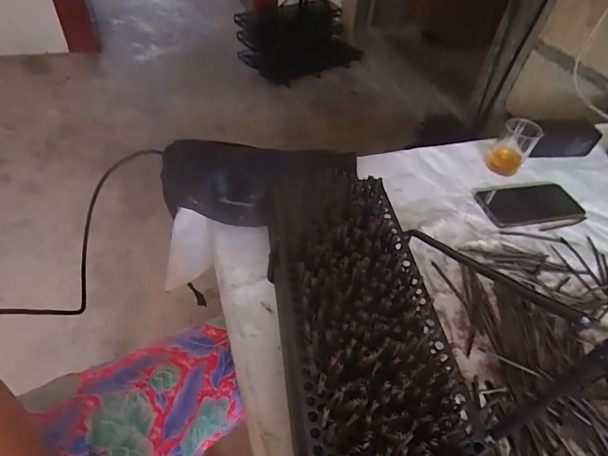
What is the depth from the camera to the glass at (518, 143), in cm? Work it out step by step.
Edge pixels: (531, 120), (493, 171)
True size across the line of sight ≈ 11.1 cm
Size in the image = √((531 − 493)² + (171 − 120)²) = 64 px
Focal length ≈ 400 px
Depth = focal length × true size ÷ size in the image = 400 × 11.1 ÷ 64 = 69.4 cm
